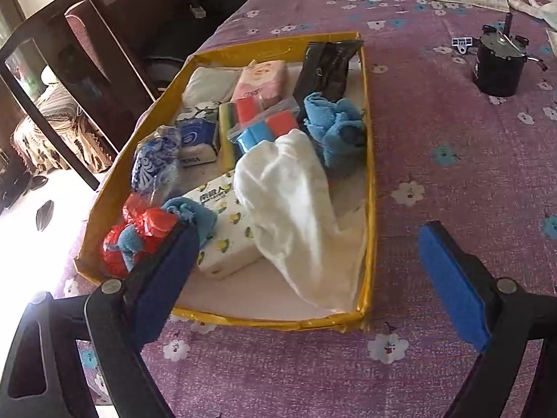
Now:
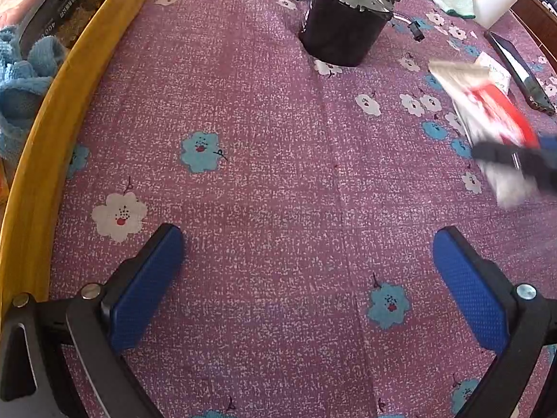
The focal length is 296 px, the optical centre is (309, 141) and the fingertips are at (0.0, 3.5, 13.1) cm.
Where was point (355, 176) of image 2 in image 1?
[527, 159]
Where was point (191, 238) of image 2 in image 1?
[451, 199]
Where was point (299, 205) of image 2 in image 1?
[501, 176]
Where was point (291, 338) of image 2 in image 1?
[507, 244]
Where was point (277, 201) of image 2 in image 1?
[490, 176]
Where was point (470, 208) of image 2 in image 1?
out of view
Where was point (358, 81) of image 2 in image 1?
[516, 104]
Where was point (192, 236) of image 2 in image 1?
[451, 198]
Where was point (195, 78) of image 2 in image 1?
[425, 117]
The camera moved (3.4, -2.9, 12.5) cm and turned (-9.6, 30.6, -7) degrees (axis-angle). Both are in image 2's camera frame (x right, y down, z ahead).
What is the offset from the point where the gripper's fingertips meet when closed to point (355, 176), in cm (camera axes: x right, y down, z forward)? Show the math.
Same point in image 1: (527, 159)
Lens distortion: too large to triangulate
Estimated depth ≈ 15.8 cm
Right of the camera = (x - centre x) × depth / focal length = (355 - 309) × 15.8 / 296 = 2.5 cm
Down from the camera = (y - centre y) × depth / focal length = (176 - 141) × 15.8 / 296 = 1.9 cm
Offset = (right, down, depth) - fingertips = (2.5, 1.9, 15.8) - (0.0, 3.5, 13.1) = (2.5, -1.6, 2.7) cm
If I closed now, would that point be between the fingertips? no
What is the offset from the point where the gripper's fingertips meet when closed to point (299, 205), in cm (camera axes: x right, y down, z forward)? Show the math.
Same point in image 1: (501, 176)
Lens distortion: too large to triangulate
Estimated depth ≈ 13.7 cm
Right of the camera = (x - centre x) × depth / focal length = (299 - 309) × 13.7 / 296 = -0.5 cm
Down from the camera = (y - centre y) × depth / focal length = (205 - 141) × 13.7 / 296 = 3.0 cm
Offset = (right, down, depth) - fingertips = (-0.5, 3.0, 13.7) - (0.0, 3.5, 13.1) = (-0.5, -0.5, 0.6) cm
If I closed now, would that point be between the fingertips? maybe
